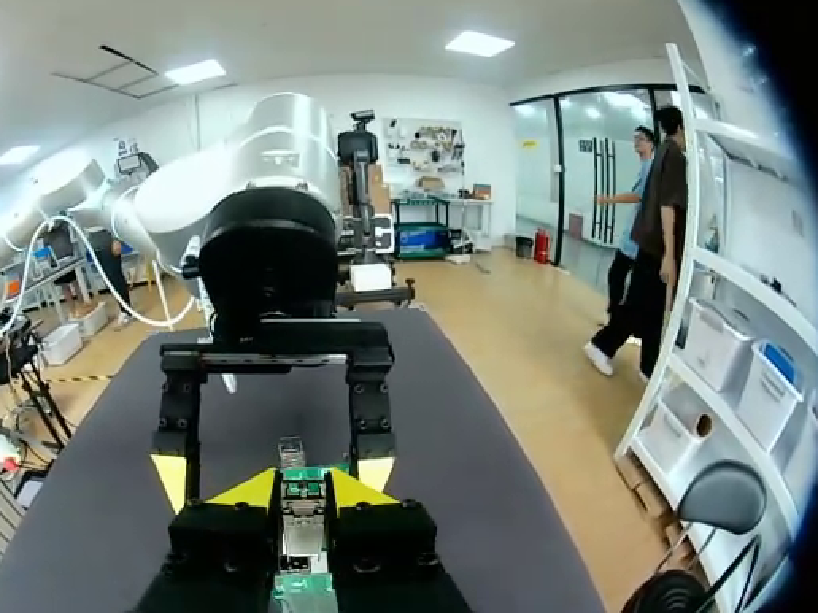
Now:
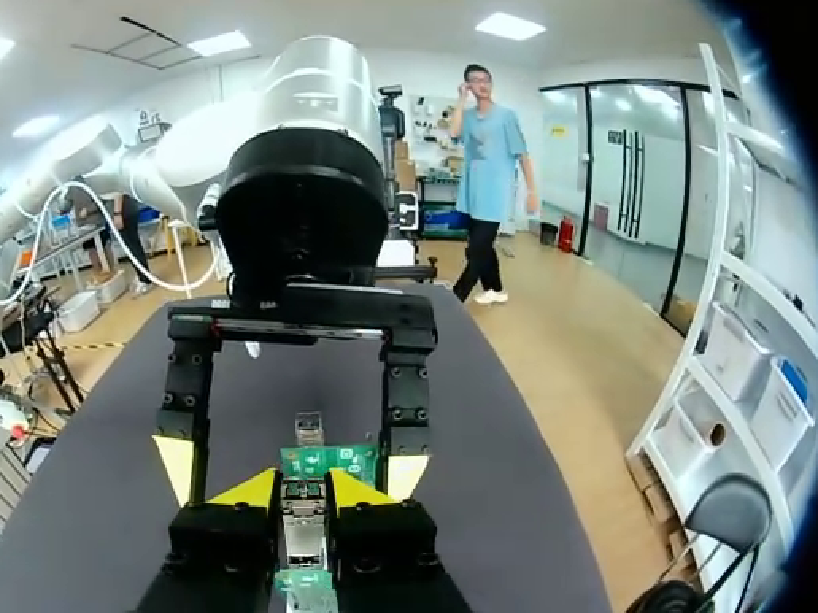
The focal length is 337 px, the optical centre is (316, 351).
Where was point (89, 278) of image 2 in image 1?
[71, 310]
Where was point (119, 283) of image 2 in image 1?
[101, 315]
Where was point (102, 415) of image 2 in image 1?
[95, 443]
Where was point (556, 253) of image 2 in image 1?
[533, 265]
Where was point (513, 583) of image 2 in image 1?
[497, 584]
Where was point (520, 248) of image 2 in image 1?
[496, 263]
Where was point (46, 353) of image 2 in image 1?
[32, 386]
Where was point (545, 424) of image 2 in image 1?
[529, 434]
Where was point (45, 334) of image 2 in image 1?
[30, 366]
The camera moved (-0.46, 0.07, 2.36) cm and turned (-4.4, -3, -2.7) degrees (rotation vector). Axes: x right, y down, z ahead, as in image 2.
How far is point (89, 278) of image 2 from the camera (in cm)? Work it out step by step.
In image 1: (71, 310)
Lens distortion: too large to triangulate
Depth by eye: about 317.4 cm
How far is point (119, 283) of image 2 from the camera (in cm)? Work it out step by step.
In image 1: (101, 315)
Lens distortion: too large to triangulate
Depth by eye: about 304.5 cm
